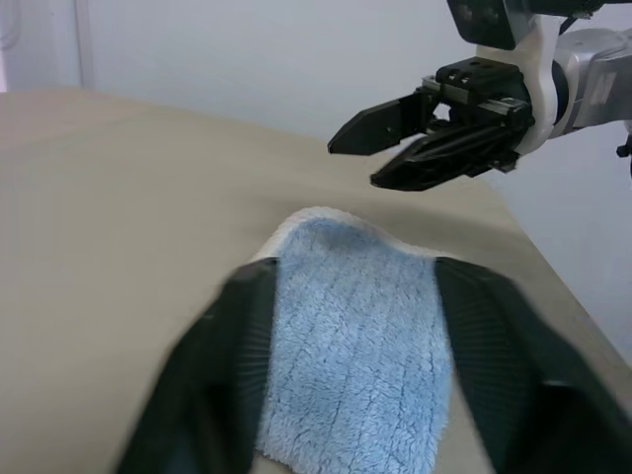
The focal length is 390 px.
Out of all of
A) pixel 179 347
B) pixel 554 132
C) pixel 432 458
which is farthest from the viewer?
pixel 554 132

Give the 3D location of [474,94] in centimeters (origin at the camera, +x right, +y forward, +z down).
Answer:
(8.6, 21.0, -7.9)

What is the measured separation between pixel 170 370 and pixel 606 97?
0.299 m

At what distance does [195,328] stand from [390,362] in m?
0.148

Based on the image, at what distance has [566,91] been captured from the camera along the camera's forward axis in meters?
0.234

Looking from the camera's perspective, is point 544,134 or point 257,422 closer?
point 257,422

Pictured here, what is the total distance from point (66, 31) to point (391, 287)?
941mm

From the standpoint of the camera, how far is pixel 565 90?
0.233 metres

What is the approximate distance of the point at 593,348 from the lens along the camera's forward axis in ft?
0.814

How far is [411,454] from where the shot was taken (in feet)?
0.531

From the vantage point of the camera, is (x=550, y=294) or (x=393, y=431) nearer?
(x=393, y=431)

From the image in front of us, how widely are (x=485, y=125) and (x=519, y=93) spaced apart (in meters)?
0.027

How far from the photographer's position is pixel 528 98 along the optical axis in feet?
0.698

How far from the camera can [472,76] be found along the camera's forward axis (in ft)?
0.711

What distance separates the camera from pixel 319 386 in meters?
0.182

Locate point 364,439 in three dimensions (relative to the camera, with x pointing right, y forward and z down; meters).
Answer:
(0.020, 0.164, 0.085)

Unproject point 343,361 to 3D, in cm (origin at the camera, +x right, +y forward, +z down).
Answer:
(1.3, 19.5, 6.2)

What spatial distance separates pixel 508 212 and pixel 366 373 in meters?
0.315

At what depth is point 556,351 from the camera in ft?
0.211

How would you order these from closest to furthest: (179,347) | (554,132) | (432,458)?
(179,347) → (432,458) → (554,132)

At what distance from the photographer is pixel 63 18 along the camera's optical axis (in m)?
0.806

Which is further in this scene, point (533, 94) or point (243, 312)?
point (533, 94)

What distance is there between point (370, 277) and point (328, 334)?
6.3 cm
